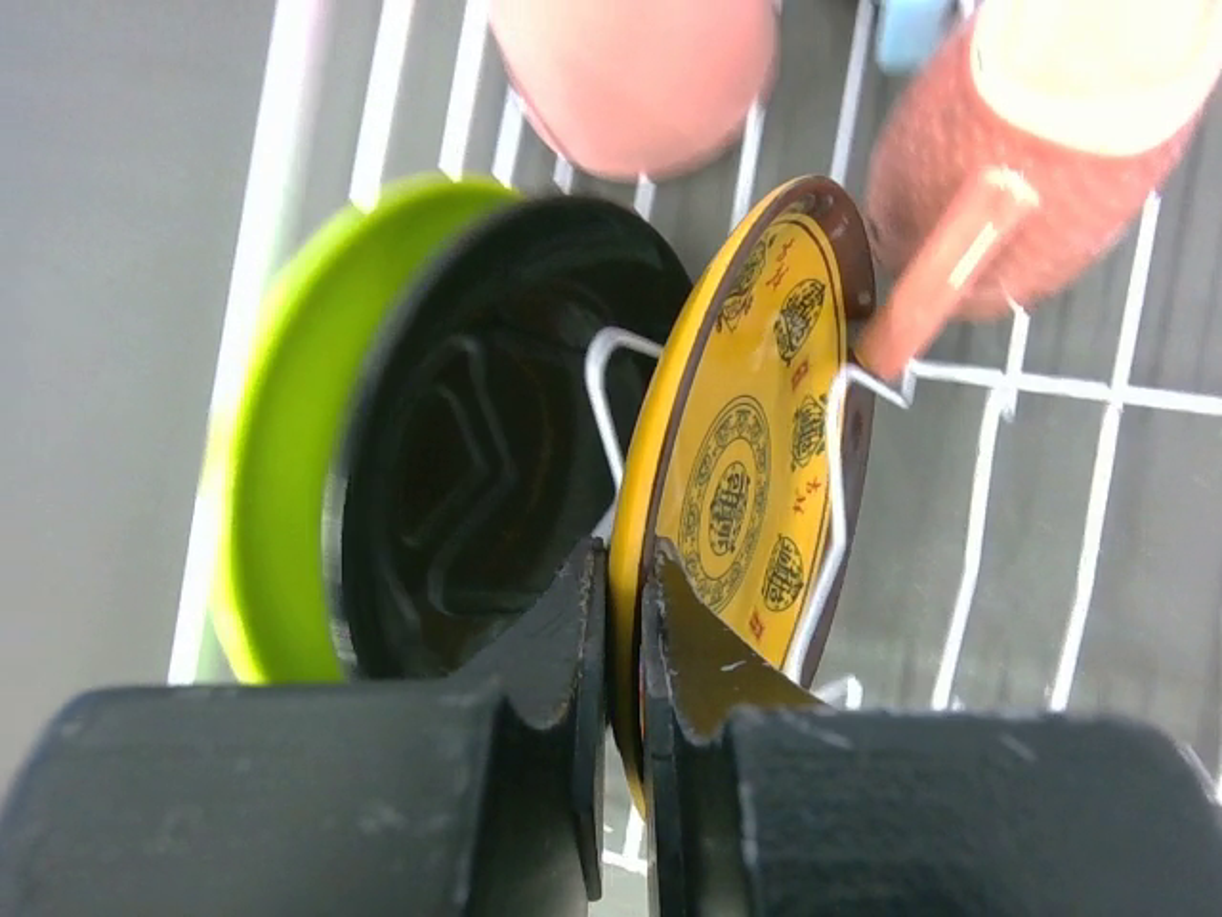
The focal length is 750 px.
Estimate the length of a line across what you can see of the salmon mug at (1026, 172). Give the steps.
Actual size ≈ 6.0 cm
Edges: (911, 84), (1116, 241)
Size in the image = √((1116 - 911)² + (241 - 84)²) = 258 px
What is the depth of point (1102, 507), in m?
0.24
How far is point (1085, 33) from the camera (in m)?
0.14
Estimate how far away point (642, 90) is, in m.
0.21
